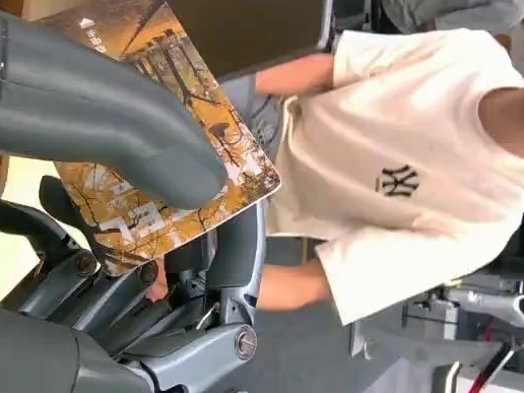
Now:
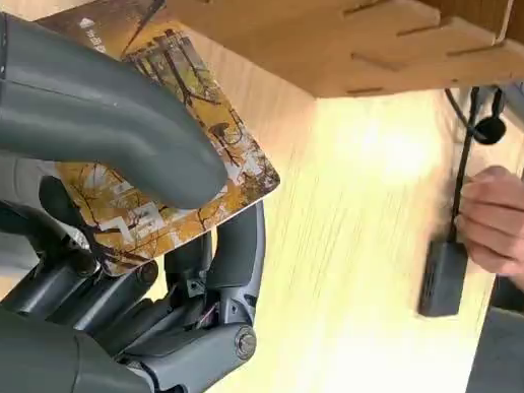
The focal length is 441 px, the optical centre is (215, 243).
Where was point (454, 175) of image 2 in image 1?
hidden
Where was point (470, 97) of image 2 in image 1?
hidden
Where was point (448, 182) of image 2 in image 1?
hidden
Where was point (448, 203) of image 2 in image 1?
hidden
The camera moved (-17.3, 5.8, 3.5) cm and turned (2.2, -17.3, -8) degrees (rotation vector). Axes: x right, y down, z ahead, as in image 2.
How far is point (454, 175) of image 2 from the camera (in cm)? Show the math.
Same point in image 1: hidden, so can't triangulate
Estimated depth ≈ 40.5 cm
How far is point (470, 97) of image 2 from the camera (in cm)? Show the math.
Same point in image 1: hidden, so can't triangulate
Estimated depth ≈ 38.6 cm
